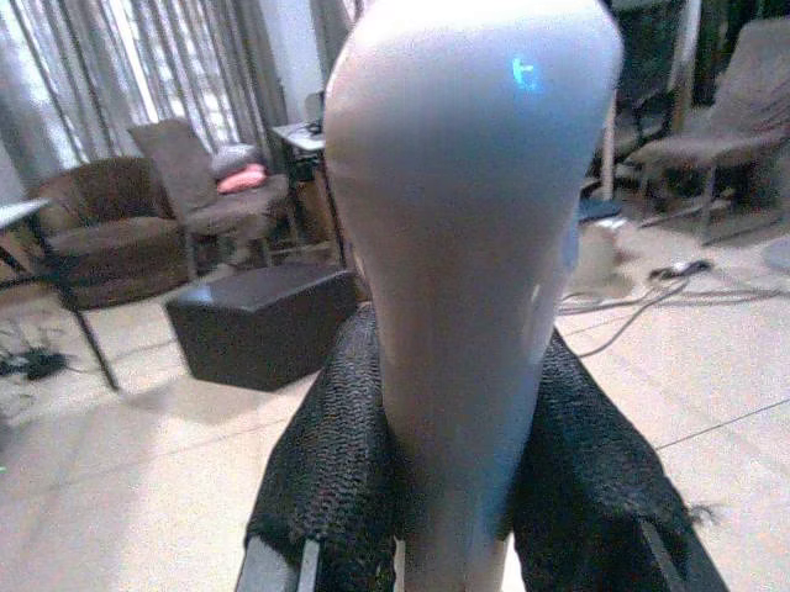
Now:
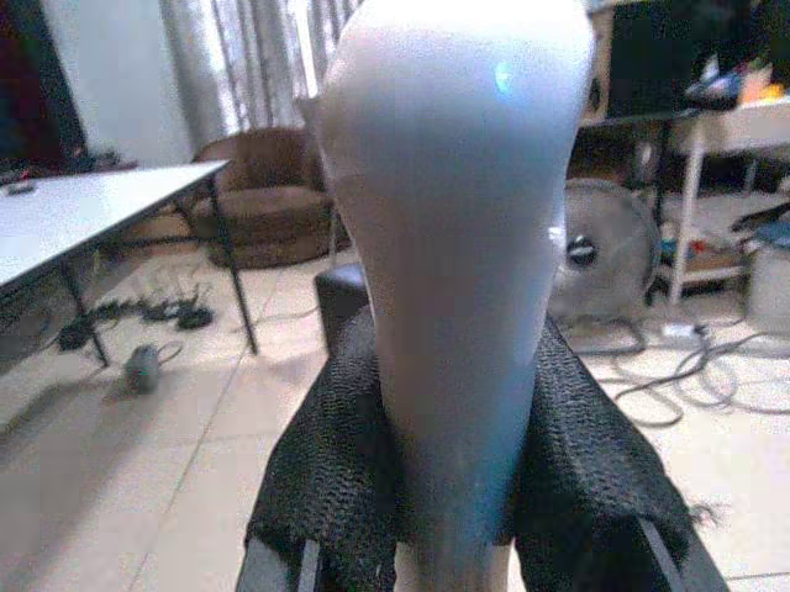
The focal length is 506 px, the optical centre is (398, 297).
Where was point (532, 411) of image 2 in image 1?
on the gripper
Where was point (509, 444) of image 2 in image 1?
on the gripper
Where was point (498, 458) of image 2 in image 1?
on the gripper
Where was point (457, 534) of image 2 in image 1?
on the gripper
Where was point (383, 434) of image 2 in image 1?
on the gripper
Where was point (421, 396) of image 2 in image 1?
on the gripper
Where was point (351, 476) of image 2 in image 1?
on the gripper
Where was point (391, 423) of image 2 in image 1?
on the gripper
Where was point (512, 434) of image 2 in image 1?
on the gripper
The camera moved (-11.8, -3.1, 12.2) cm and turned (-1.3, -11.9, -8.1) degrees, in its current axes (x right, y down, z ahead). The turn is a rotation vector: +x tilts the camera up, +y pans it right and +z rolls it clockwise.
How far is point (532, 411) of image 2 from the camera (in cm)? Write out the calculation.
In image 1: it moves with the camera, so can't triangulate
Estimated depth ≈ 6.5 cm
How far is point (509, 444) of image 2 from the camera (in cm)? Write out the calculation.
In image 1: it moves with the camera, so can't triangulate
Estimated depth ≈ 6.1 cm
